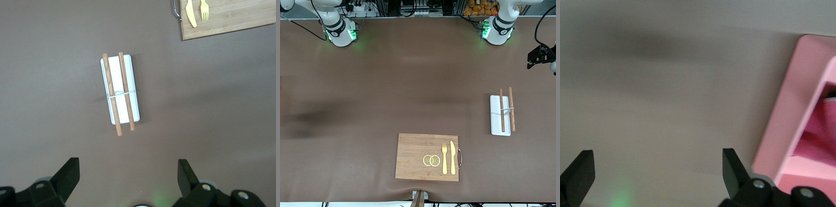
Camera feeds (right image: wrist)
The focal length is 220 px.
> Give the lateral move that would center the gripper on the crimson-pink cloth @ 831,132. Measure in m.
right 0.248
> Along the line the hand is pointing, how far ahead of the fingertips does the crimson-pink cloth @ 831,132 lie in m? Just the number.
0.152
